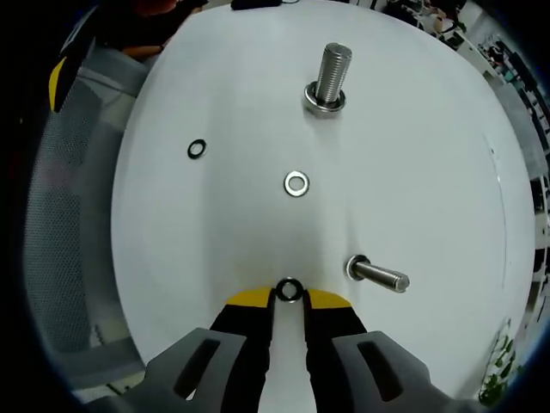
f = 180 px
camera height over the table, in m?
0.127m
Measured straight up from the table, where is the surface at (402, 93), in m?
0.000m
